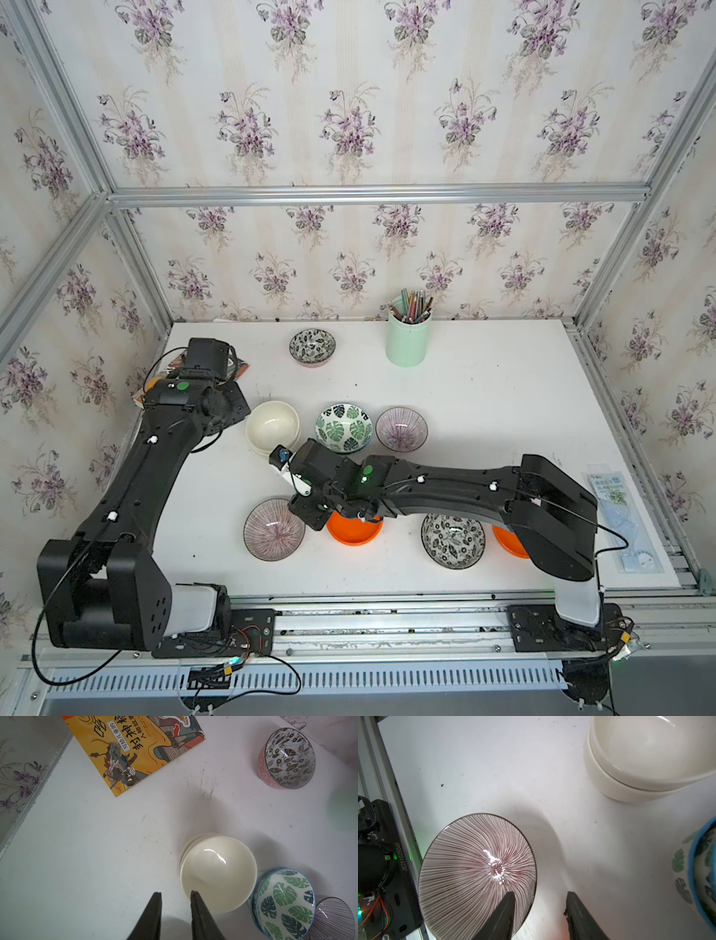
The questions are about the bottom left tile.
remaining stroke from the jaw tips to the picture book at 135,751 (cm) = 22.5
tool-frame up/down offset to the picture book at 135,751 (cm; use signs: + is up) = 10.0
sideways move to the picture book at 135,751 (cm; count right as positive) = -8.2
